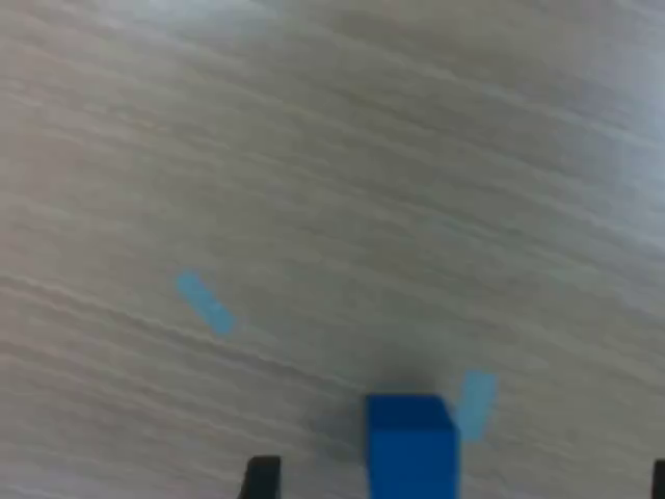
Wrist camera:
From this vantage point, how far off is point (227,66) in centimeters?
around 19.0 centimetres
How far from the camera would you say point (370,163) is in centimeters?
around 19.5 centimetres
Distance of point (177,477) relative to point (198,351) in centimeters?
around 4.4 centimetres
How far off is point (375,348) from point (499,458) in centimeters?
around 5.6 centimetres
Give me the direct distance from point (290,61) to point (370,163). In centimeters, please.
around 3.9 centimetres
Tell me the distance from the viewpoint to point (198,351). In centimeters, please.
around 20.6 centimetres
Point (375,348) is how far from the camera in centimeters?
around 20.6 centimetres
